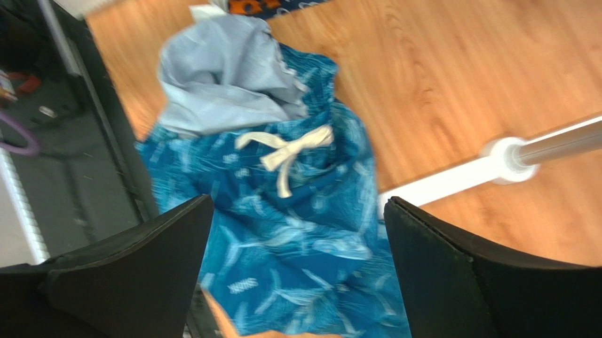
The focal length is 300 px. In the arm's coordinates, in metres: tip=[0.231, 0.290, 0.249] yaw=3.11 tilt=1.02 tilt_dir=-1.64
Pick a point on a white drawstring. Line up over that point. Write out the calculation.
White drawstring: pixel (286, 151)
Spot straight below the gripper: (289, 206)
Error right in the image: about -0.004 m
Error up in the image: about 0.053 m
Image right, in the arm's axes = (cos(yaw), sin(yaw)) = (cos(3.11), sin(3.11)) = (-1.000, 0.032)
Image up, in the arm's axes = (-sin(yaw), cos(yaw)) = (-0.032, -1.000)
Move = error right * image right + error up * image up = -0.004 * (-1.000, 0.032) + 0.053 * (-0.032, -1.000) = (0.002, -0.053) m
Goal = tip + move = (0.231, 0.290) + (0.002, -0.053) = (0.233, 0.237) m
Length of the move = sqrt(0.002^2 + (-0.053)^2) = 0.053 m
Already lined up (within 0.02 m)? 0.053 >= 0.02, so no
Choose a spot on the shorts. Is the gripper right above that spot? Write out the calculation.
Shorts: pixel (282, 225)
Spot straight below the gripper: (289, 206)
Error right in the image: about -0.006 m
Error up in the image: about -0.019 m
Image right, in the arm's axes = (cos(yaw), sin(yaw)) = (cos(3.11), sin(3.11)) = (-1.000, 0.032)
Image up, in the arm's axes = (-sin(yaw), cos(yaw)) = (-0.032, -1.000)
Move = error right * image right + error up * image up = -0.006 * (-1.000, 0.032) + (-0.019) * (-0.032, -1.000) = (0.007, 0.019) m
Goal = tip + move = (0.231, 0.290) + (0.007, 0.019) = (0.238, 0.309) m
Length of the move = sqrt(0.007^2 + 0.019^2) = 0.02025 m
Lined up (within 0.02 m)? 0.02025 >= 0.02, so no
